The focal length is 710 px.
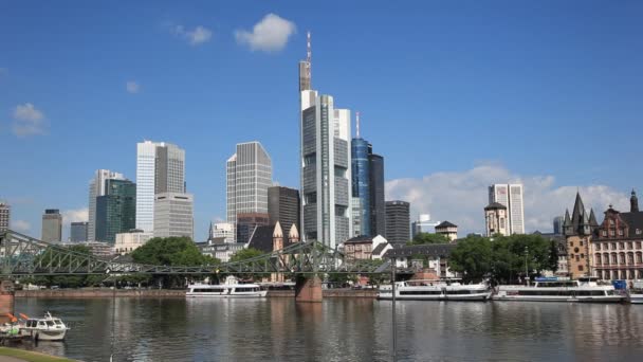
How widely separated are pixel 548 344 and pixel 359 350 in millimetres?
20215

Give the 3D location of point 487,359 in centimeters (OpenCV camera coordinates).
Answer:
(1497, 1612, 6431)

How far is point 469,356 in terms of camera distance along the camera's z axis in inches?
2623

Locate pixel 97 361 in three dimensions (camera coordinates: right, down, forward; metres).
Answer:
(-20.37, 16.42, 64.75)

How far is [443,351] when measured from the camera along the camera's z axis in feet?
230

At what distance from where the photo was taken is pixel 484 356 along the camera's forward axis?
218 feet

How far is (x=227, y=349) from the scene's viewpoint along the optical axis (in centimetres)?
7362

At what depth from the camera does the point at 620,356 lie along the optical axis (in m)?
64.8

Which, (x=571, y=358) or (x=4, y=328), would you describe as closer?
(x=571, y=358)

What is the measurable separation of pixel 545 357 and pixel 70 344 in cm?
5044

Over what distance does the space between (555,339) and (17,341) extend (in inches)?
2363

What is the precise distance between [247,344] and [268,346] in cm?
344

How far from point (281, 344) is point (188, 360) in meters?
14.4

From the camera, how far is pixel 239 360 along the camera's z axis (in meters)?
65.4

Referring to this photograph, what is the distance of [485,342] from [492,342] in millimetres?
667

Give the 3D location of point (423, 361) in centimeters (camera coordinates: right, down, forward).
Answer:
(916, 1619, 6384)

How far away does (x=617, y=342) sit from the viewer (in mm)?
74438

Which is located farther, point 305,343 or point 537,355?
point 305,343

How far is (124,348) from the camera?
75062 mm

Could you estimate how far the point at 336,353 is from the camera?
70438mm

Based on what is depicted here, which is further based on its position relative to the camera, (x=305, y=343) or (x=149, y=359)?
(x=305, y=343)
